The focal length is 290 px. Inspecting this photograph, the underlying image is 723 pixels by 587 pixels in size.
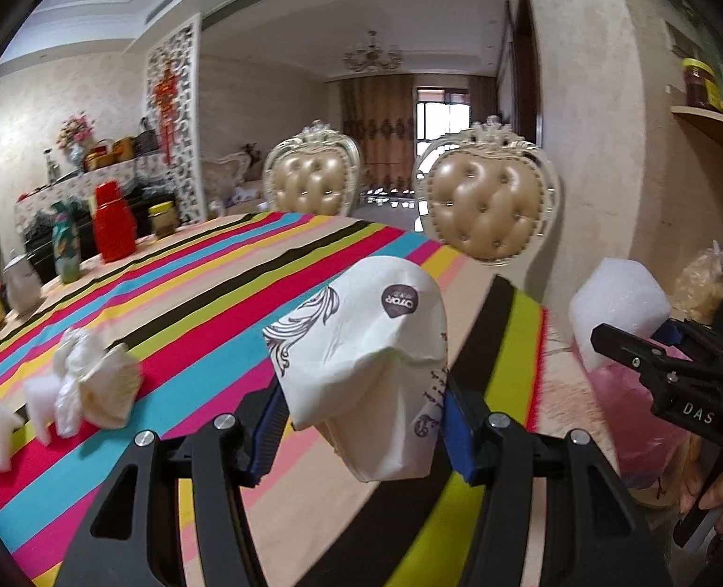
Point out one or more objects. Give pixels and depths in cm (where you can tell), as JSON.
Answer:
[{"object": "foam block", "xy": [618, 305]}, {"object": "bottle", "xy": [66, 251]}, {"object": "shelf", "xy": [707, 121]}, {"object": "red jug", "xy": [113, 222]}, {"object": "striped tablecloth", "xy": [200, 286], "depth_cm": 45.1}, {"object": "crushed white paper cup", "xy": [364, 351], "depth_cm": 8.2}]

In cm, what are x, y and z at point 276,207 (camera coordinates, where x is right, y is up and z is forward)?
(-42.9, 43.6, 137.8)

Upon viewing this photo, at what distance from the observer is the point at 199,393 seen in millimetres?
239

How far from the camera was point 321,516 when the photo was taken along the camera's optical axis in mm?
145

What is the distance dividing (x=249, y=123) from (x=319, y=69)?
1732 mm

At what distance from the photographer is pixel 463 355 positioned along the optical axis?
11.31 inches

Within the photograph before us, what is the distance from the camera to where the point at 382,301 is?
95mm

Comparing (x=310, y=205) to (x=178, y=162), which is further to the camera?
(x=178, y=162)

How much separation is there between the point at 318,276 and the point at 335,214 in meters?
0.866

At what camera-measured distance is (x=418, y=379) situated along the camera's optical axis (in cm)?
8.8

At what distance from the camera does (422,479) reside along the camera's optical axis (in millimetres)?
169

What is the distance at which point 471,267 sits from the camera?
19.35 inches

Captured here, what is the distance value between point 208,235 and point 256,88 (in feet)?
12.545

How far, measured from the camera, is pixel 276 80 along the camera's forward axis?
343.1 cm

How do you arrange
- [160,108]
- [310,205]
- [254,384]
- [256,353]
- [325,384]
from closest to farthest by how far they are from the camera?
[325,384]
[254,384]
[256,353]
[310,205]
[160,108]

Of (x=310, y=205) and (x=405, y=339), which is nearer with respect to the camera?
(x=405, y=339)

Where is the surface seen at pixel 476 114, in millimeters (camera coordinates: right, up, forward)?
(1906, 2968, 3861)

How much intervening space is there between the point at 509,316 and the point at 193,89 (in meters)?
2.650
